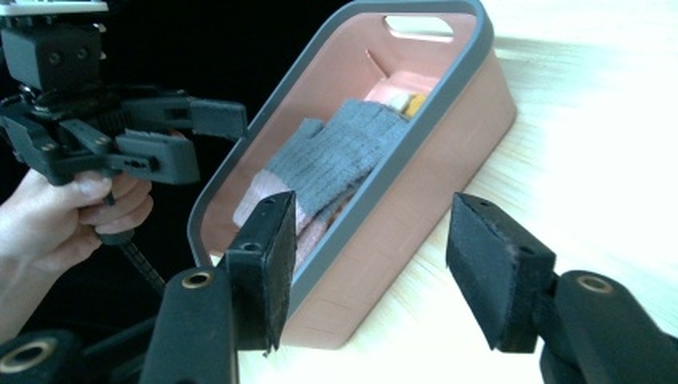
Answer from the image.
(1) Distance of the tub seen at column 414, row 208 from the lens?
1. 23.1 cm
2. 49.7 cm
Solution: 1
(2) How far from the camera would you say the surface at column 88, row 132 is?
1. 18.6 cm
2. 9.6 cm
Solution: 1
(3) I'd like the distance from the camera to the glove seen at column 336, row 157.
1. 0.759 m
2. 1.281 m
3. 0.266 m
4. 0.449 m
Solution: 3
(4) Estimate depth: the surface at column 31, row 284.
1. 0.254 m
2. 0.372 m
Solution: 1
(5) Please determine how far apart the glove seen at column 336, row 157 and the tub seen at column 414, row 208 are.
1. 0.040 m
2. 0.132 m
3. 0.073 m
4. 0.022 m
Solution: 3
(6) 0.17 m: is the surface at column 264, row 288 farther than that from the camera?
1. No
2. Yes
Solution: 1
